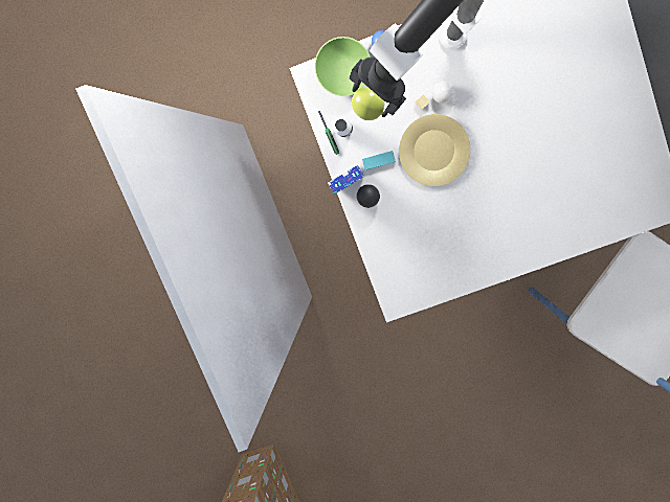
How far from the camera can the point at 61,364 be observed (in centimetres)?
233.6

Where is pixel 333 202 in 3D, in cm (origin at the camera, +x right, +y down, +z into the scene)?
(-0.6, -21.4, 209.0)

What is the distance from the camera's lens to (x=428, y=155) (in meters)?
1.341

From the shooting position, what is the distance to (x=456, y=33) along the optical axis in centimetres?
118.0

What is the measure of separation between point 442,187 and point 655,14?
0.686 m

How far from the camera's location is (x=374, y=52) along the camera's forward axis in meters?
0.727

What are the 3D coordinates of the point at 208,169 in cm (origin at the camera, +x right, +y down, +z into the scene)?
(-37.5, -24.3, 144.7)

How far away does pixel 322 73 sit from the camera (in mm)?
1303

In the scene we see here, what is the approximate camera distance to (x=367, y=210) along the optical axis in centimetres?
138.9

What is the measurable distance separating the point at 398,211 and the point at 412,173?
4.73 inches

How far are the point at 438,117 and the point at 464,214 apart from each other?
11.37 inches

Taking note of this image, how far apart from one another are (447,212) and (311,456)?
4.979 ft

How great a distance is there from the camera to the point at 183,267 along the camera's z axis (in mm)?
1075

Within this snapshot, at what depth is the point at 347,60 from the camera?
130.8 centimetres

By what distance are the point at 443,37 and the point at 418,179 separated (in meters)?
0.387

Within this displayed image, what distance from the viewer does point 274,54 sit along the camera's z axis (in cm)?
198.9

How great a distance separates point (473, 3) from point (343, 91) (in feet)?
1.666

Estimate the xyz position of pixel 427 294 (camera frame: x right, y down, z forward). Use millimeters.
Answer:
(278, 129, 1424)
